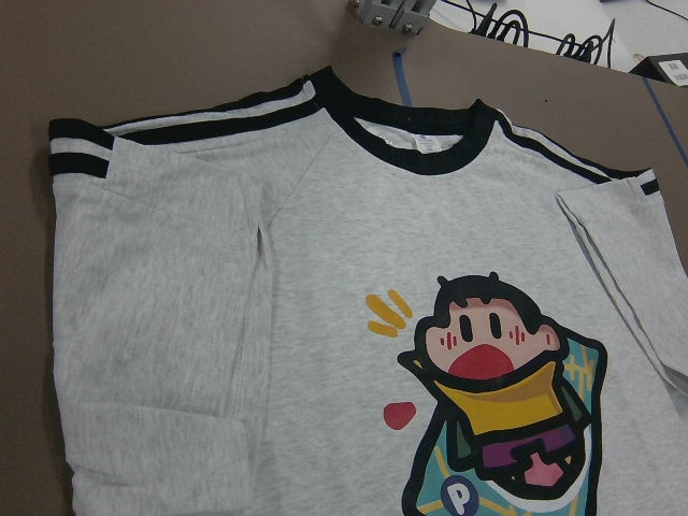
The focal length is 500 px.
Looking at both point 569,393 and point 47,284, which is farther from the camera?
point 569,393

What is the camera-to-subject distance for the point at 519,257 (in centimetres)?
41.7

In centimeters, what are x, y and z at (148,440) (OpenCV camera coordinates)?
(-9.7, 8.9, 24.8)

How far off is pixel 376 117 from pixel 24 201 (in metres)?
0.264

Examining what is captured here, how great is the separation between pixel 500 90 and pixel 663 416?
13.21 inches

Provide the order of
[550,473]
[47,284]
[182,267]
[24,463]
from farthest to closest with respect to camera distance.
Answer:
[550,473]
[182,267]
[47,284]
[24,463]

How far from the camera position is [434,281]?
0.368 m

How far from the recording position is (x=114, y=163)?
30.6cm

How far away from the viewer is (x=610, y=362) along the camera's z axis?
40.5 cm

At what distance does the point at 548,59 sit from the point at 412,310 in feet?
1.320

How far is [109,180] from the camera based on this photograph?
11.83 inches

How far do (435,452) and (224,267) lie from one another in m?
0.174

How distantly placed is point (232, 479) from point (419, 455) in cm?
11.5

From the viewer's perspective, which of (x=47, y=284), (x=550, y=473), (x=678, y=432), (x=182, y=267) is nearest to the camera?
(x=47, y=284)

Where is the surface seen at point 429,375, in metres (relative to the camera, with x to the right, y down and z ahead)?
(0.056, 0.076, 0.331)

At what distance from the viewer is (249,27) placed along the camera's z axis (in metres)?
0.406

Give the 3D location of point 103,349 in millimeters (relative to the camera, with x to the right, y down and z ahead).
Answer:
(-125, 46, 260)

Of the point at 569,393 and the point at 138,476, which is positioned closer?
the point at 138,476

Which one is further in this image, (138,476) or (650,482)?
(650,482)

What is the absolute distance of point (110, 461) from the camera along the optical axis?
0.779 feet

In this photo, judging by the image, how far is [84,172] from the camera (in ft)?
0.966

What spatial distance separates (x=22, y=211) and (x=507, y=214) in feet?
1.173

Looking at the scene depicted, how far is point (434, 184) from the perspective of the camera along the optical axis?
0.413 meters
